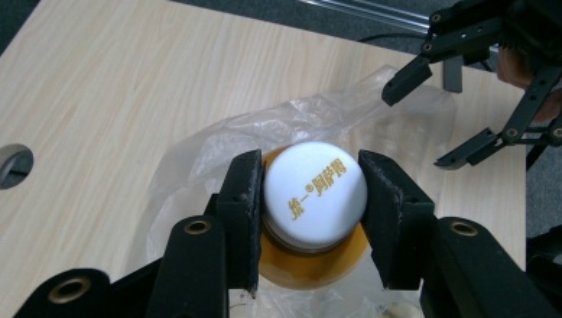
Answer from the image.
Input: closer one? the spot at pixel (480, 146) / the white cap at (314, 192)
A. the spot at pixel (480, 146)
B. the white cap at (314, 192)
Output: B. the white cap at (314, 192)
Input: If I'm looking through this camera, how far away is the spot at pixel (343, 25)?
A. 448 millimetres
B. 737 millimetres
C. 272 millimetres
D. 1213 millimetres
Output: D. 1213 millimetres
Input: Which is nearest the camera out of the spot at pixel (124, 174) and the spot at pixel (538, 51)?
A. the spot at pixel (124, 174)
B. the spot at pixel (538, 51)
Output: B. the spot at pixel (538, 51)
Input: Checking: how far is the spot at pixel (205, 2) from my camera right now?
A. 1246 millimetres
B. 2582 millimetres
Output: A. 1246 millimetres
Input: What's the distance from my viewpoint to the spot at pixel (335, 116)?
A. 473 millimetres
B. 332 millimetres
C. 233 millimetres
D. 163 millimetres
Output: B. 332 millimetres
